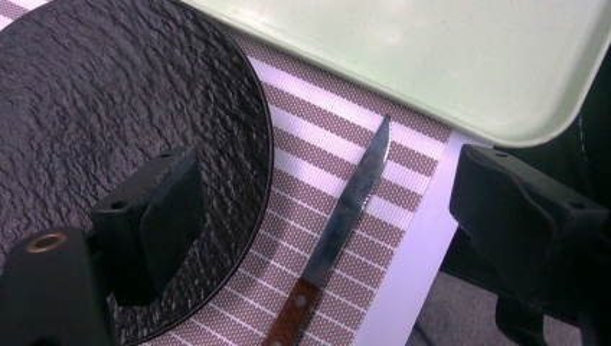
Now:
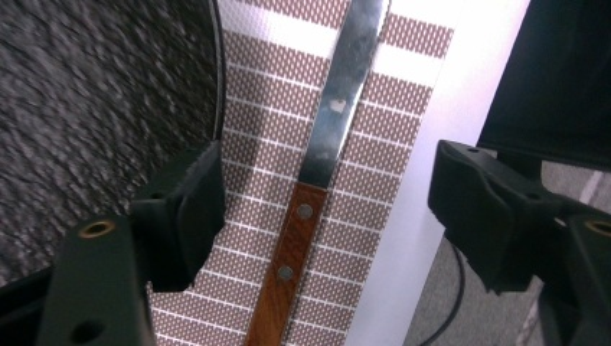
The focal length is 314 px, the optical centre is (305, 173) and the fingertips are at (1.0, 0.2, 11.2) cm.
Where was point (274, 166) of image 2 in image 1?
[286, 263]
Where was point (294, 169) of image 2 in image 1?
[299, 268]
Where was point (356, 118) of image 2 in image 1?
[349, 241]
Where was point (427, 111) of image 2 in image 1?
[399, 246]
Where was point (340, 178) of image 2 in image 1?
[331, 282]
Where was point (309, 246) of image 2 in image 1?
[297, 330]
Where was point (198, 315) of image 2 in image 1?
out of view
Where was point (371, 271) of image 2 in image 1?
out of view
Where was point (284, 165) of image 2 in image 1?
[293, 263]
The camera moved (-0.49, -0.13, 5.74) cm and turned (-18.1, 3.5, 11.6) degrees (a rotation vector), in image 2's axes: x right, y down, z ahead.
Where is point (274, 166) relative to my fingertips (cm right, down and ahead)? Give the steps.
Match in image 1: (286, 263)
Lens distortion: small
Without the rotation = (286, 263) rotated by (18.1, -3.5, -11.6) degrees = (276, 166)
Parallax in x = 276 - 274 = 2 px, too small to triangulate
Depth by eye ~ 13.0 cm
Right of the camera = (x - centre x) * depth / focal length = (274 - 305) * 13.0 / 314 = -1.3 cm
Down from the camera = (y - centre y) * depth / focal length = (166 - 173) * 13.0 / 314 = -0.3 cm
Offset = (right, down, depth) - fingertips = (-1.3, -0.3, 13.0) - (1.0, 0.2, 11.2) = (-2.3, -0.5, 1.8) cm
Would closing now pinch that exact spot? no
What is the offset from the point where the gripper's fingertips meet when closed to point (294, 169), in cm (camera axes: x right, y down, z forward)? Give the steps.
Match in image 1: (299, 268)
Lens distortion: small
Without the rotation = (299, 268) rotated by (18.1, -3.5, -11.6) degrees = (289, 168)
Parallax in x = 289 - 294 = -5 px, too small to triangulate
Depth by eye ~ 13.0 cm
Right of the camera = (x - centre x) * depth / focal length = (294 - 305) * 13.0 / 314 = -0.5 cm
Down from the camera = (y - centre y) * depth / focal length = (169 - 173) * 13.0 / 314 = -0.2 cm
Offset = (right, down, depth) - fingertips = (-0.5, -0.2, 13.0) - (1.0, 0.2, 11.2) = (-1.5, -0.4, 1.8) cm
Would closing now pinch that exact spot? no
